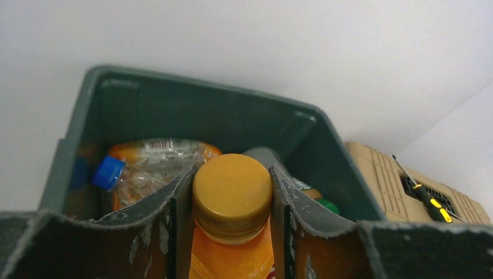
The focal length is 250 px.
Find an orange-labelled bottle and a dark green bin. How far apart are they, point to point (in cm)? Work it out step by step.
Orange-labelled bottle: at (236, 226), depth ≈ 10.9 cm
Dark green bin: at (136, 104), depth ≈ 29.2 cm
Gap in the image plane ≈ 14.7 cm
Depth gap = 29.2 - 10.9 = 18.3 cm
Total distance = √(gap in the image plane² + depth gap²) = √(14.7² + 18.3²) = 23.5 cm
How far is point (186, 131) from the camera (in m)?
0.343
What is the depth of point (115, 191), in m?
0.256
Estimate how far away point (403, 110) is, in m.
0.625
